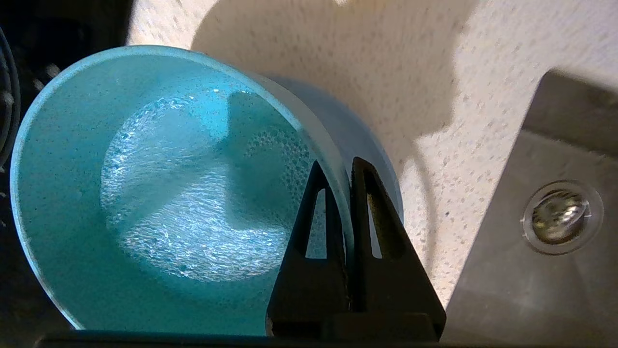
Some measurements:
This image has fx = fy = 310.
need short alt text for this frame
A black gripper holds the rim of a blue container with bubbly liquid in it, beside a metal sink.
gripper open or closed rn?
Closed on the container's rim
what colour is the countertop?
The countertop is a speckled beige.
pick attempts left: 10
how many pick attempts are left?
10 attempts
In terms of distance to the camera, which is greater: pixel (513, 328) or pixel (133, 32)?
I think pixel (513, 328).
